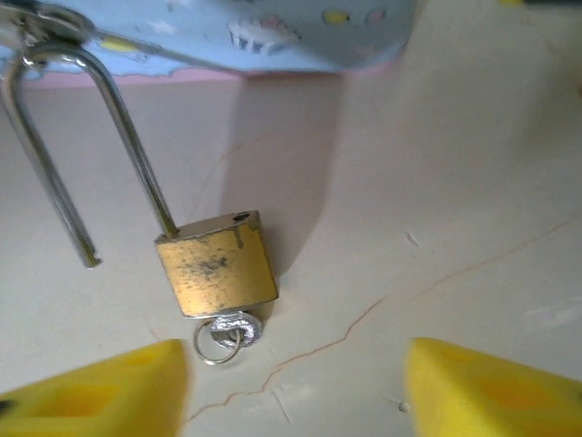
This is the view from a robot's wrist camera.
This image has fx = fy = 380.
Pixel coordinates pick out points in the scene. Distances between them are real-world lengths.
Euclidean distance the spot at (63, 265) to the spot at (224, 198): 0.064 m
the spot at (224, 198) distance from viewpoint: 0.121 m
the spot at (254, 406) → the spot at (322, 191) length: 0.071 m
estimated depth of the spot at (254, 406): 0.121 m
the spot at (341, 360) distance from viewpoint: 0.115 m
